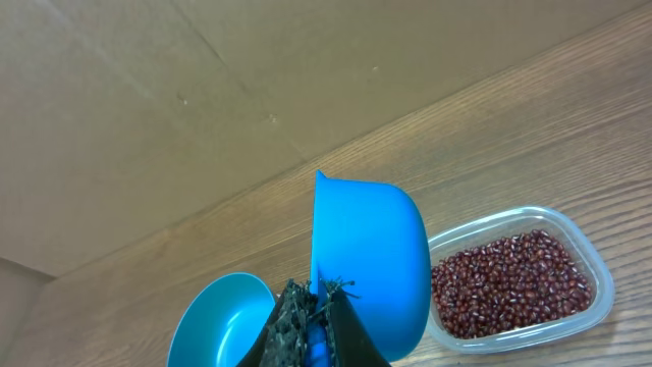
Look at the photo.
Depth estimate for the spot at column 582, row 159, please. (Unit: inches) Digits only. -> 15.4
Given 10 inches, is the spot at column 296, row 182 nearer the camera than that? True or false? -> False.
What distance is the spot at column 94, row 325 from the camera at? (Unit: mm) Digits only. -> 695
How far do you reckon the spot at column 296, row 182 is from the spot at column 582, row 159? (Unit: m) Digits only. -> 0.428
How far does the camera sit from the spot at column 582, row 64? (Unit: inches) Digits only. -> 18.1
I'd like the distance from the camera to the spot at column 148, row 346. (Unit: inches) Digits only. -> 22.8
